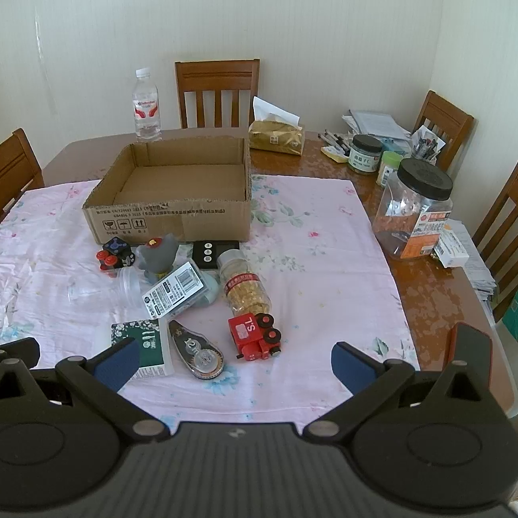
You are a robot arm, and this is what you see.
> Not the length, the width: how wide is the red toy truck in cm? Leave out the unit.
5.1
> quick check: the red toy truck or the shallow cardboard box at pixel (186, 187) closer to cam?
red toy truck
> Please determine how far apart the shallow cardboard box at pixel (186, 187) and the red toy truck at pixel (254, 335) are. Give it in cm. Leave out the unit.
33.7
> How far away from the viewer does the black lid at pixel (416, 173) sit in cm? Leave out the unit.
35.5
